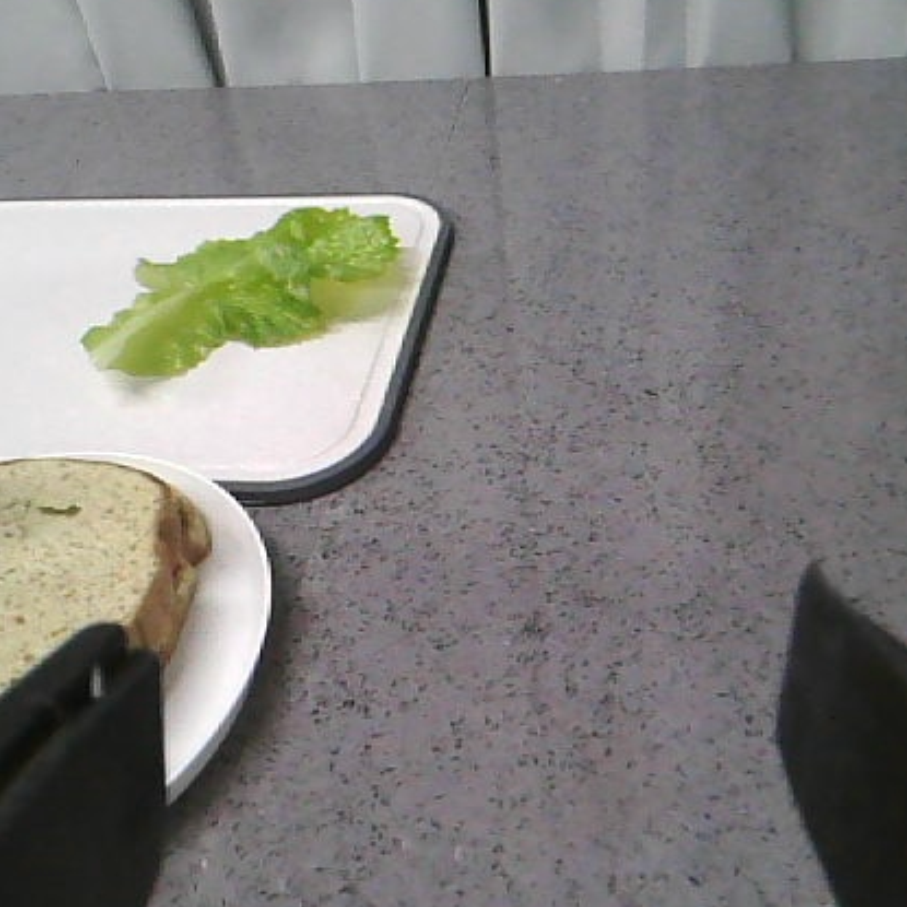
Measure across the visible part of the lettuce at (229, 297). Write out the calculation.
Real size ≈ 15.0 cm
Opposite edges: (83, 346), (396, 242)
Size in the image = √((396 − 83)² + (346 − 242)²) = 330 px
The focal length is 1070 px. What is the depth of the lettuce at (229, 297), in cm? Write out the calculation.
Distance = focal length × real size / size in the image = 1070 × 15.0 / 330 = 48.6 cm
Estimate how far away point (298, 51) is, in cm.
76.3
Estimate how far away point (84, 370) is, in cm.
49.3
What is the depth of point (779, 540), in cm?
37.4
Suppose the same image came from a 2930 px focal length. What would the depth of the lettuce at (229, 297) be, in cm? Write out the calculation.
Distance = focal length × real size / size in the image = 2930 × 15.0 / 330 = 133.2 cm
